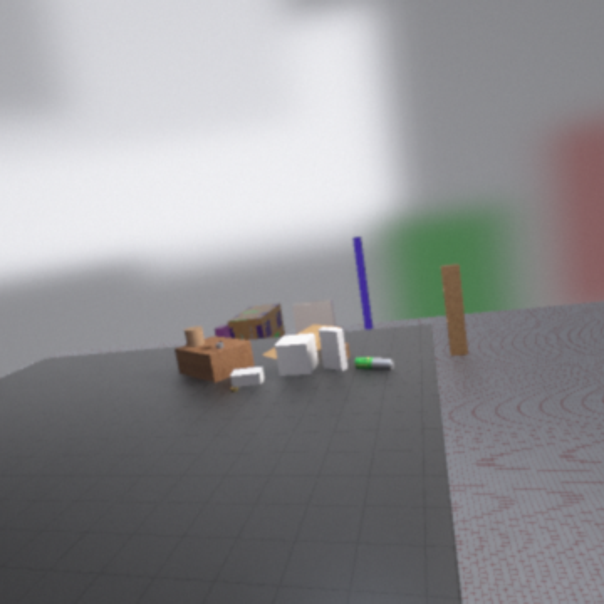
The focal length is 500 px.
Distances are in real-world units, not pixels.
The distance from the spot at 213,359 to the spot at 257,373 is 4.2 inches.
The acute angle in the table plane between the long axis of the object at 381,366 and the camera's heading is 59°.
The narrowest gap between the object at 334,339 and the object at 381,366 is 0.8 inches.
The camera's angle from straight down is 81°.
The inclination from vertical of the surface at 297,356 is 1°.
